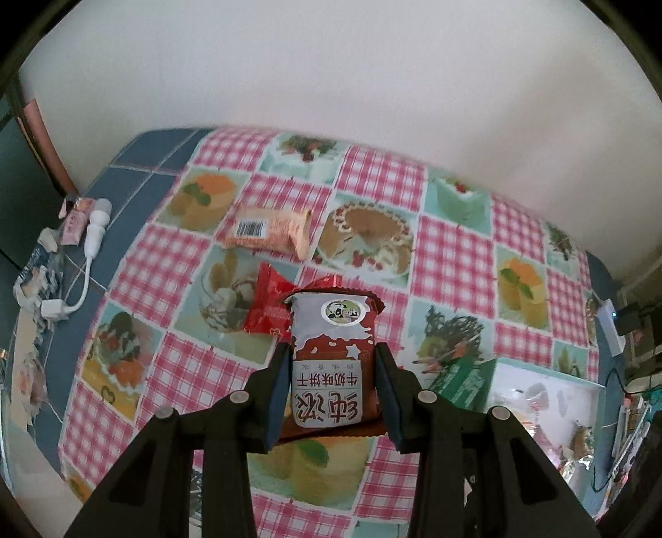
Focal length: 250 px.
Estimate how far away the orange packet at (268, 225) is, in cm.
27.3
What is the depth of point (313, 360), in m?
0.108
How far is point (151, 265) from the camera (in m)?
0.269
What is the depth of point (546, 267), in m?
0.306
